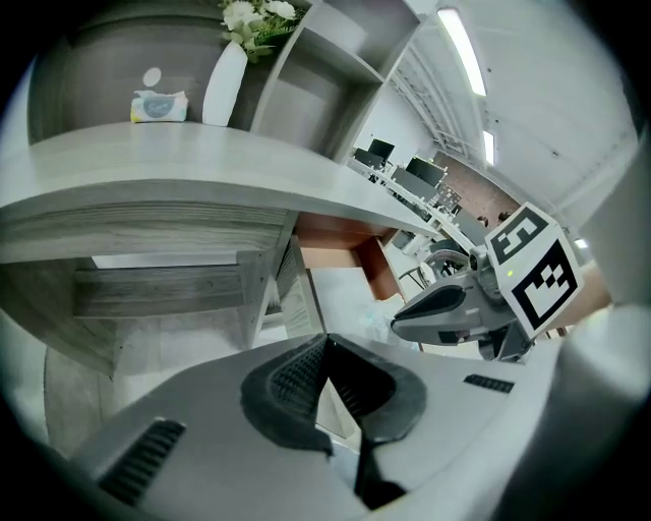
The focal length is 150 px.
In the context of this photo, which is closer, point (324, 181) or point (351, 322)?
point (324, 181)

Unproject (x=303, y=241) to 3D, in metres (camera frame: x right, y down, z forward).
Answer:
(-0.034, -0.032, 0.240)

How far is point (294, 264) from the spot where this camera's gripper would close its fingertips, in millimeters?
88

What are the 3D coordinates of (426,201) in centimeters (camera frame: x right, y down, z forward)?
(137.3, -81.2, 178.1)

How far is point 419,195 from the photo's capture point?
1.845 meters

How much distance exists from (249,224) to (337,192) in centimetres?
8.3

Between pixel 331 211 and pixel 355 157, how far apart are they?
332.9 centimetres

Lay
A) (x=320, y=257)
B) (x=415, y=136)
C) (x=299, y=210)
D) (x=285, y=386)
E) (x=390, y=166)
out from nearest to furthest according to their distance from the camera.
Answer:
(x=285, y=386), (x=299, y=210), (x=320, y=257), (x=390, y=166), (x=415, y=136)

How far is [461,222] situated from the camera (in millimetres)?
1449

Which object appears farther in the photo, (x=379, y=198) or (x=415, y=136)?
(x=415, y=136)

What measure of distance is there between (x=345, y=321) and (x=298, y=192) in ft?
0.590

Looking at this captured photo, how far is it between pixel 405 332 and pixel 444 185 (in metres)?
2.411

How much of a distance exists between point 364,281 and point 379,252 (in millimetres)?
62

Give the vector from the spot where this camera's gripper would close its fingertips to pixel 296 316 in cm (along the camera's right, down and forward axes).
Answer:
(-3.9, 0.8, 5.3)

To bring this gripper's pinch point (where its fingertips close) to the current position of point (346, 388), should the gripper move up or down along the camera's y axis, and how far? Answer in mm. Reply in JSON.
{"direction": "down", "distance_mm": 23}

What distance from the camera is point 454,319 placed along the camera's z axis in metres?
0.114

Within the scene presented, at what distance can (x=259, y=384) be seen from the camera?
0.154 ft

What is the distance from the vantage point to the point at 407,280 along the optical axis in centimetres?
160.1

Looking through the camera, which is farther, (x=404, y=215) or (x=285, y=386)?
(x=404, y=215)

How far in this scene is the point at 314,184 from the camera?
0.376 feet

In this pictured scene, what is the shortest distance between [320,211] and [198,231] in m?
0.106

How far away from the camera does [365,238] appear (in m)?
0.293

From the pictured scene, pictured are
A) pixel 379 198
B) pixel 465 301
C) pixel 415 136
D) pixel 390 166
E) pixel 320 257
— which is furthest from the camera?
pixel 415 136

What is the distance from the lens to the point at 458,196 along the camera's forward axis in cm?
162.1

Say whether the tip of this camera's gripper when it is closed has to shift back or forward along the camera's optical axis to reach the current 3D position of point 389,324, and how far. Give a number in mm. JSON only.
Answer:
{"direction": "forward", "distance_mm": 62}

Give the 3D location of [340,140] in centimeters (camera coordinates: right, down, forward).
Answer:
(4.6, -36.5, 39.3)

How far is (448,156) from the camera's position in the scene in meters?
3.164
